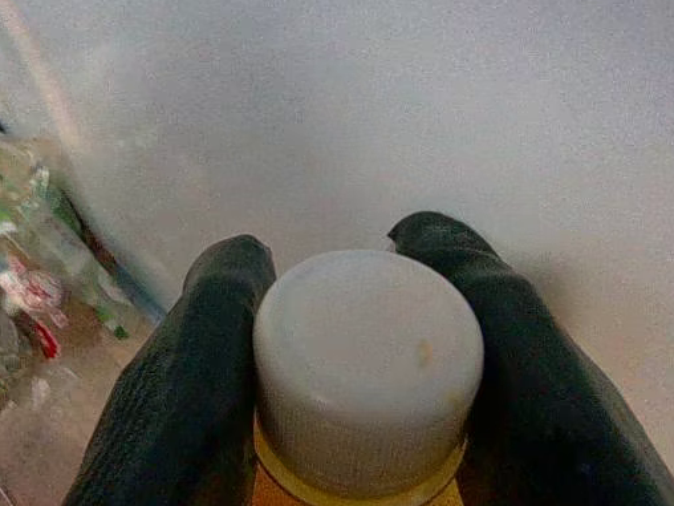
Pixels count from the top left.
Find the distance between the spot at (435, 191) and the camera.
Approximately 10 cm.
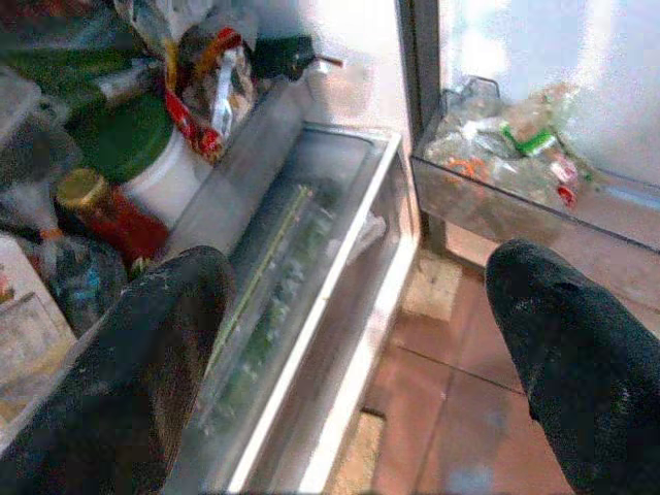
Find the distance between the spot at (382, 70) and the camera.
Approximately 45 cm.
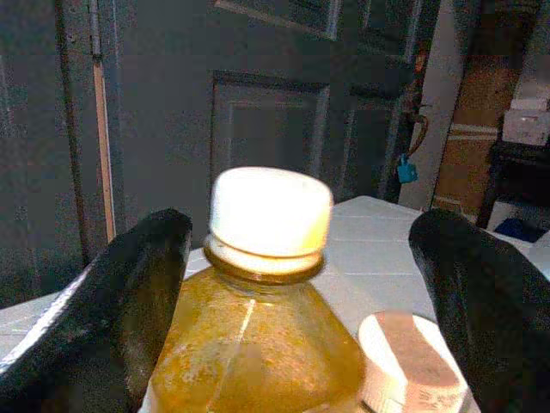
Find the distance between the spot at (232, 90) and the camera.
Approximately 46 cm.
